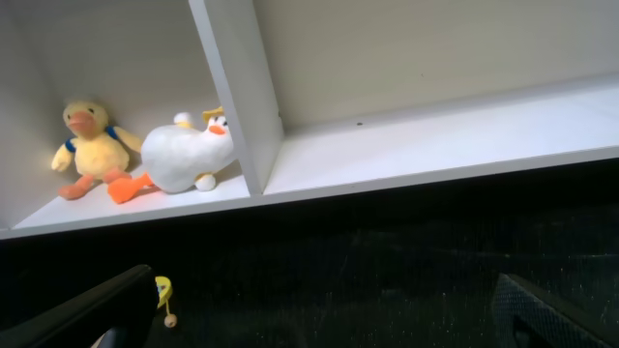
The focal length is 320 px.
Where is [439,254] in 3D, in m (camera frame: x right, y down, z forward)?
(0.136, 0.080, 0.325)

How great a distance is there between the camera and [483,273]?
0.297 metres

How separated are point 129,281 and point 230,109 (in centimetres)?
22.5

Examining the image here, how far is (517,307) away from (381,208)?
332mm

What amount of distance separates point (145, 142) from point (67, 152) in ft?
0.575

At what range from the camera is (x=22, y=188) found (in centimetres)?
39.5

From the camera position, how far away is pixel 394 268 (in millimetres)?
322

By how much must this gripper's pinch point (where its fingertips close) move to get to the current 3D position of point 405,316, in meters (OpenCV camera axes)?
(0.085, 0.087, 0.176)

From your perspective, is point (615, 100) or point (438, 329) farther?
point (615, 100)

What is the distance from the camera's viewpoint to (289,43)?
44.2 cm

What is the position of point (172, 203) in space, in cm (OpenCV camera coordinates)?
(-15.0, 2.9, 35.0)

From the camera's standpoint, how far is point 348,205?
431 millimetres

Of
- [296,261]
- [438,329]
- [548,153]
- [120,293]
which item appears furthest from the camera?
[296,261]

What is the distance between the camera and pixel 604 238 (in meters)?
0.304

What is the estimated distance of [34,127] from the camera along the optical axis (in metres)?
0.417

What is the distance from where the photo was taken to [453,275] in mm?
300

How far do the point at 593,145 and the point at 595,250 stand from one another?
9.9 centimetres

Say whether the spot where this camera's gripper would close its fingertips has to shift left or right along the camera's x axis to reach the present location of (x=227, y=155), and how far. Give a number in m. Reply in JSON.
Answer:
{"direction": "left", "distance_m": 0.088}

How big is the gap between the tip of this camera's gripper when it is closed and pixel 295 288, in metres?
0.241

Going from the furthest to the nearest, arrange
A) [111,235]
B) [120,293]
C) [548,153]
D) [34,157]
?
[111,235], [34,157], [548,153], [120,293]

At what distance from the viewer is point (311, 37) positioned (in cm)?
43.7

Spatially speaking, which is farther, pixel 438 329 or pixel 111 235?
pixel 111 235

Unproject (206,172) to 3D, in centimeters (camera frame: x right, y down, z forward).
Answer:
(-11.4, -0.5, 35.6)

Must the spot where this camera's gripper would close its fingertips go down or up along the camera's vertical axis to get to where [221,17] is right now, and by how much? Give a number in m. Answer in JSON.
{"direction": "up", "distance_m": 0.177}

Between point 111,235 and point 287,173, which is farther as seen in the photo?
point 111,235

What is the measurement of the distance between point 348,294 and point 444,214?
0.159 meters

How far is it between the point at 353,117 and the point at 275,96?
0.405ft
